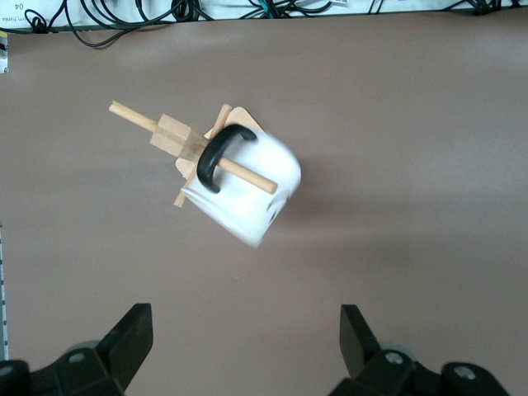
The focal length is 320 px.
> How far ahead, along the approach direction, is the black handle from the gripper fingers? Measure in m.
0.093 m
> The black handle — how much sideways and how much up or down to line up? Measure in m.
left 0.031 m / up 0.093 m
